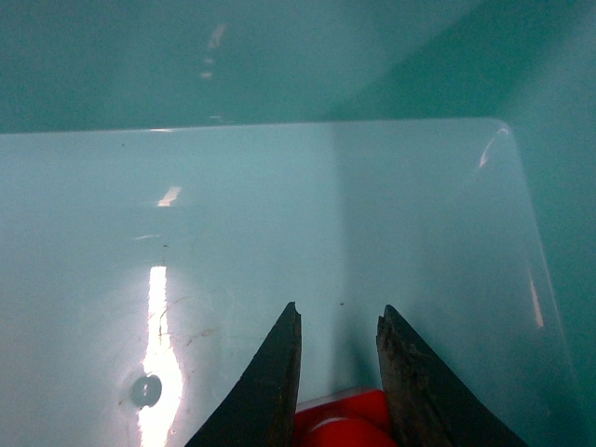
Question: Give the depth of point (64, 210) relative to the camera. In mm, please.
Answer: Its depth is about 144 mm.

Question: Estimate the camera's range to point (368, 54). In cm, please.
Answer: 12.6 cm or so.

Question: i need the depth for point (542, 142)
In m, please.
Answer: Somewhere near 0.136 m.

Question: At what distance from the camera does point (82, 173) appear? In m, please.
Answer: The camera is 0.149 m from point (82, 173).

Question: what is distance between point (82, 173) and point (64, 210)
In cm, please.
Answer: Around 1.7 cm.

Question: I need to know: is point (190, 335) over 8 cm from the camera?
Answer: Yes.

